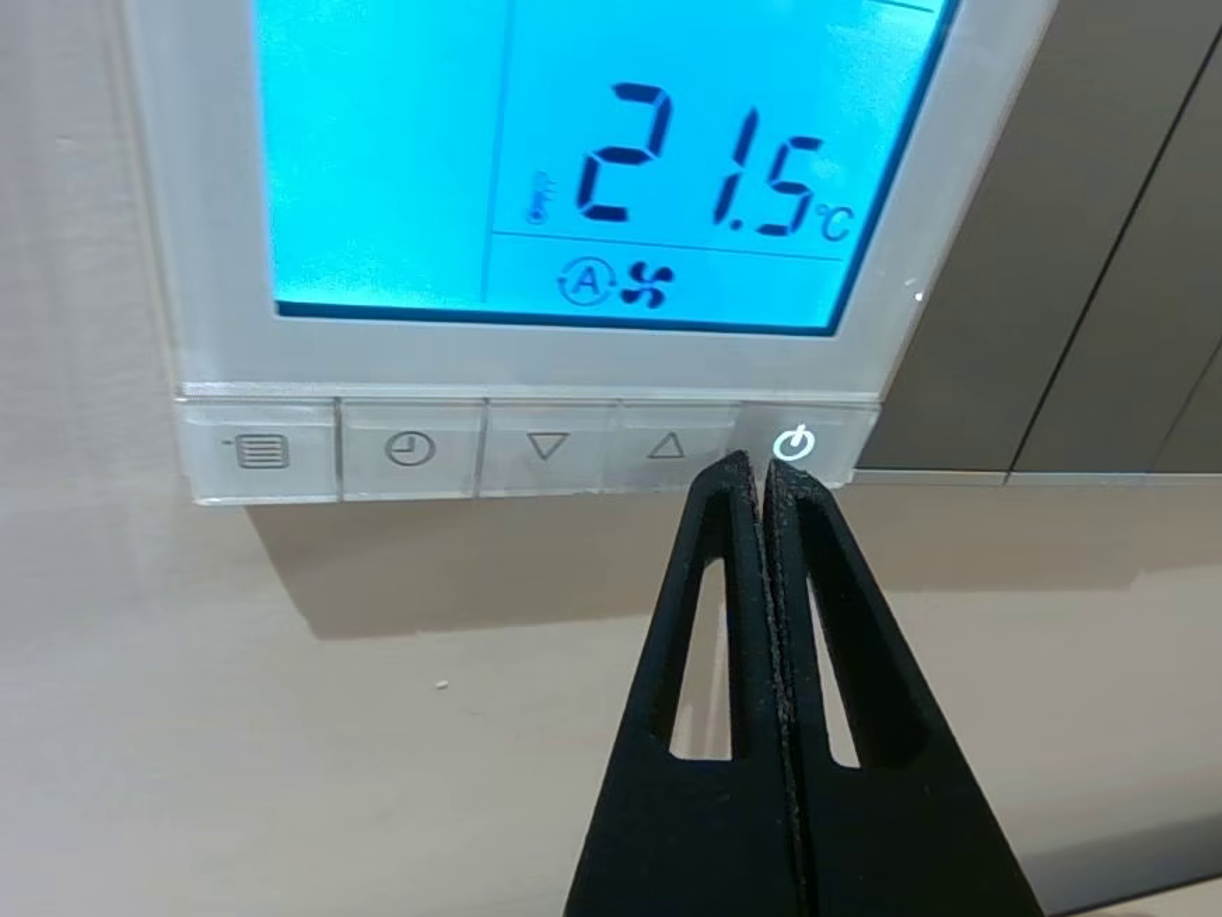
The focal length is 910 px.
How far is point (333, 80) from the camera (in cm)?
8.3
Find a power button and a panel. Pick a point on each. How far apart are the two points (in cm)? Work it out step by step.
Power button: at (795, 444), depth ≈ 13.1 cm
Panel: at (206, 210), depth ≈ 8.7 cm
Offset in the image plane ≈ 6.5 cm
Depth offset = 13.1 - 8.7 = 4.4 cm
Total distance = √(offset in the image plane² + depth offset²) = √(6.5² + 4.4²) = 7.8 cm
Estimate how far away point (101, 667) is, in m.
0.143
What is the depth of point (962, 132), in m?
0.106
